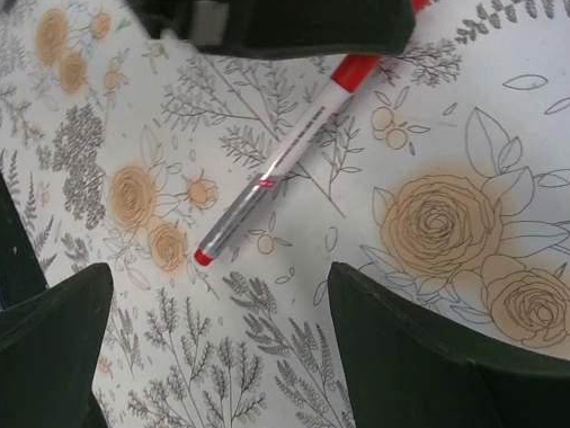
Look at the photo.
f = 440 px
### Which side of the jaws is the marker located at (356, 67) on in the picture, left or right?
Right

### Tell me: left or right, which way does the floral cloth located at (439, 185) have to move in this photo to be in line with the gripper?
Left

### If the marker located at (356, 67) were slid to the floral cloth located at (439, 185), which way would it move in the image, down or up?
Down

